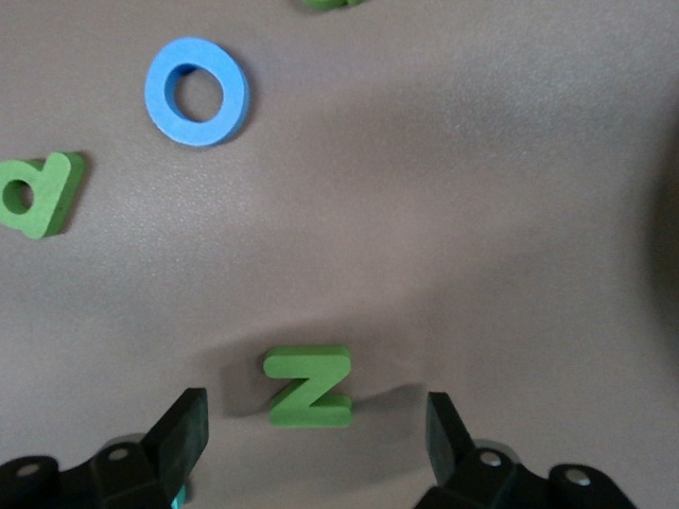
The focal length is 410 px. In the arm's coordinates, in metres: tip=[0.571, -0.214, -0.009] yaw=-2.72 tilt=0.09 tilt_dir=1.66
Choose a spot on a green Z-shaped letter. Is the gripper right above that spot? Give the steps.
Green Z-shaped letter: at (309, 386)
Spot straight below the gripper: (316, 414)
Gap right in the picture: about -0.002 m
Gap up in the picture: about 0.018 m
Picture right, in the arm's axes = (cos(yaw), sin(yaw)) = (cos(-2.72), sin(-2.72)) = (-0.912, -0.409)
Picture up, in the arm's axes = (-sin(yaw), cos(yaw)) = (0.409, -0.912)
Move = gap right * picture right + gap up * picture up = -0.002 * (-0.912, -0.409) + 0.018 * (0.409, -0.912) = (0.009, -0.016) m
Goal = tip + move = (0.571, -0.214) + (0.009, -0.016) = (0.580, -0.230) m
Length of the move = sqrt(0.009^2 + (-0.016)^2) = 0.018 m
Lined up (within 0.02 m)? 0.018 < 0.02, so yes
